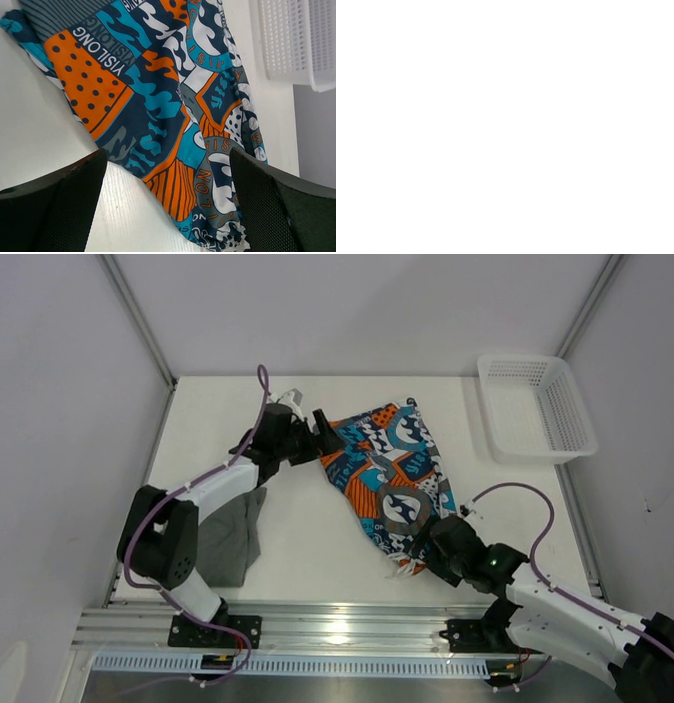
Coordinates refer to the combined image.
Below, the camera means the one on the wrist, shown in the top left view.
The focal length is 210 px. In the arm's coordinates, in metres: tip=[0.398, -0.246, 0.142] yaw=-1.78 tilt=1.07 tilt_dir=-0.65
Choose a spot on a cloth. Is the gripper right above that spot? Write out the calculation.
Cloth: at (158, 89)
Going straight down, the gripper lands at: (113, 144)
Offset right in the picture ≈ 0.057 m
Offset up in the picture ≈ 0.067 m
Picture right, in the arm's axes = (cos(yaw), sin(yaw)) = (cos(-1.78), sin(-1.78)) = (-0.208, -0.978)
Picture up, in the arm's axes = (-sin(yaw), cos(yaw)) = (0.978, -0.208)
Move = offset right · picture right + offset up · picture up = 0.057 · (-0.208, -0.978) + 0.067 · (0.978, -0.208) = (0.054, -0.070) m
Goal = tip + move = (0.398, -0.246) + (0.054, -0.070) = (0.452, -0.316) m
Distance to move = √(0.054² + (-0.070)²) = 0.088 m
Lined up (within 0.02 m)? 0.088 ≥ 0.02, so no
